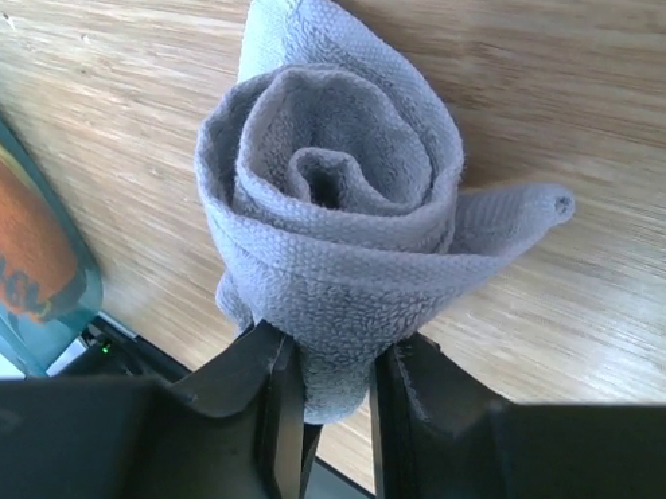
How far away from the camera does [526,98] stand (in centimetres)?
11.2

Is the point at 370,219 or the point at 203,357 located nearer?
the point at 370,219

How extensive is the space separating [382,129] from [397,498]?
0.275 ft

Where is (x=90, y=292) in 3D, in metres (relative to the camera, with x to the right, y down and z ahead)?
(-0.175, 0.031, 0.386)

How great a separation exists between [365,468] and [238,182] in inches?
9.81

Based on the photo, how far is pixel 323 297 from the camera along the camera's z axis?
3.94 inches

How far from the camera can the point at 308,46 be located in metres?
0.132

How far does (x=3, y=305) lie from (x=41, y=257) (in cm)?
3.8

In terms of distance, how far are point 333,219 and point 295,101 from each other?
3.9 cm

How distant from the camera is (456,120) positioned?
0.126 m

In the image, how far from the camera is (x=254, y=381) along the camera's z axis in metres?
0.080

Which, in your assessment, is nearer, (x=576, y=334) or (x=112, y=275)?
(x=576, y=334)

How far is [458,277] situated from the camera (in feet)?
0.323

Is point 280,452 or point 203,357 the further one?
point 203,357

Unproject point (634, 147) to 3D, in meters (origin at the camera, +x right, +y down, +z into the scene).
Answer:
(0.061, -0.021, 0.103)

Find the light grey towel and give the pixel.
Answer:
(334,209)

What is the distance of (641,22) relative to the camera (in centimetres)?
9.0

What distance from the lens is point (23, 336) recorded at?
349 millimetres
